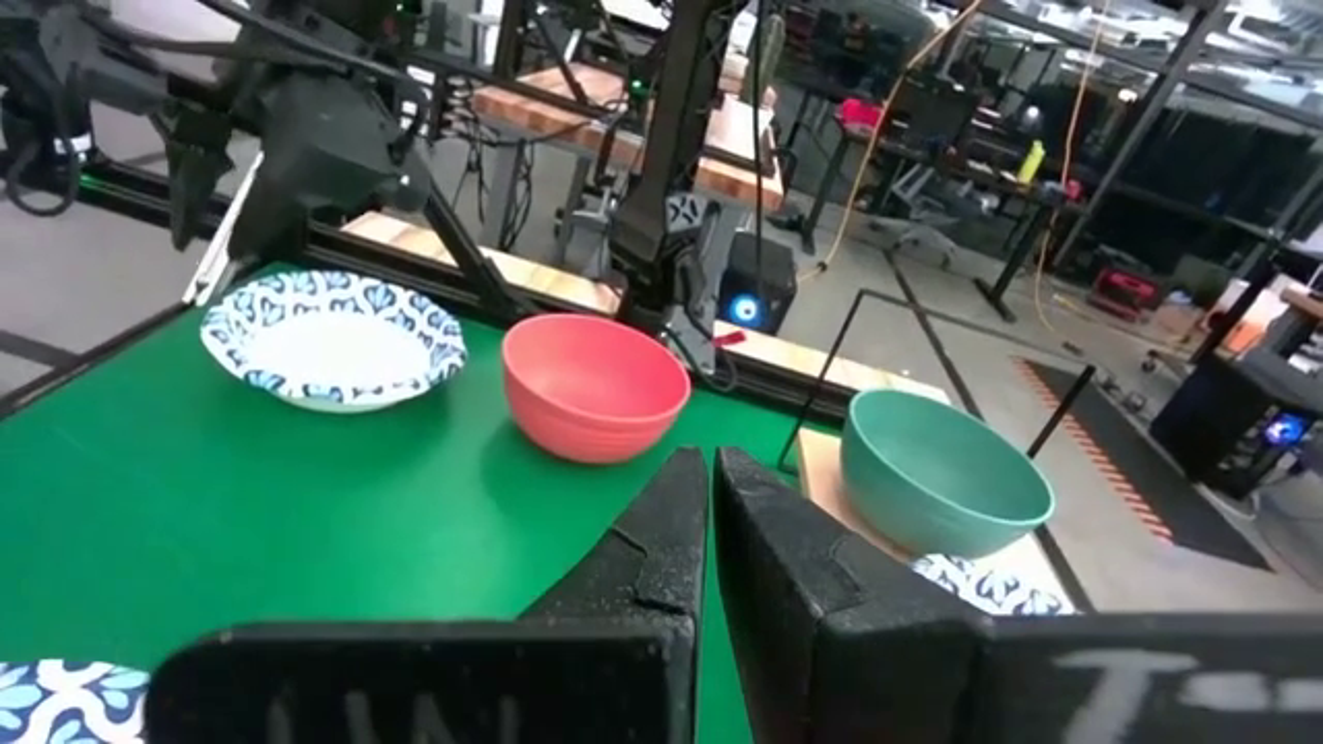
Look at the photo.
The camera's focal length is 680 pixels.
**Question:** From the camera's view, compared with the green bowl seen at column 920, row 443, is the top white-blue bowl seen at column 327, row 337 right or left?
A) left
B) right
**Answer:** A) left

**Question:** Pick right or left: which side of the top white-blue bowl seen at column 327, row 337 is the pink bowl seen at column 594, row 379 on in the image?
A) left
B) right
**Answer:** B) right

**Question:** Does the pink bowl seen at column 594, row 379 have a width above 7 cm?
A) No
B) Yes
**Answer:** B) Yes

